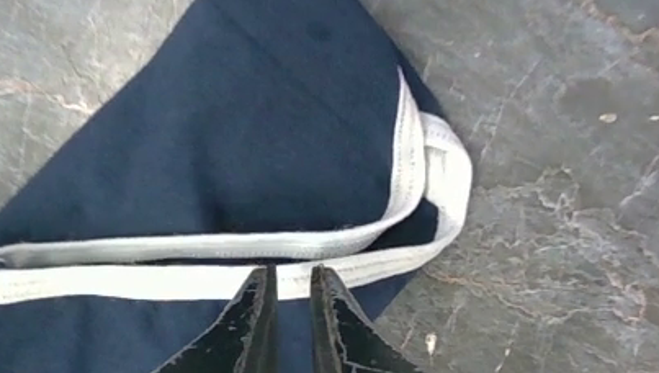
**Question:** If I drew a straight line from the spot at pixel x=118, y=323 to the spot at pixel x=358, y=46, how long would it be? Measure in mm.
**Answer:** 99 millimeters

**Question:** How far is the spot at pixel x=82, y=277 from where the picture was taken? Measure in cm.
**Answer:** 18.5 centimeters

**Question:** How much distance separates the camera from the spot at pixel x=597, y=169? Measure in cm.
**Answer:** 18.6 centimeters

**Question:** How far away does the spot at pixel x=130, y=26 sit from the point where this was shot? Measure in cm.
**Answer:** 18.9 centimeters

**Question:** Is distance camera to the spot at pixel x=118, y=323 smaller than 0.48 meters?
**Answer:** yes

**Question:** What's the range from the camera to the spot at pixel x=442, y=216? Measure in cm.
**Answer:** 18.5 centimeters

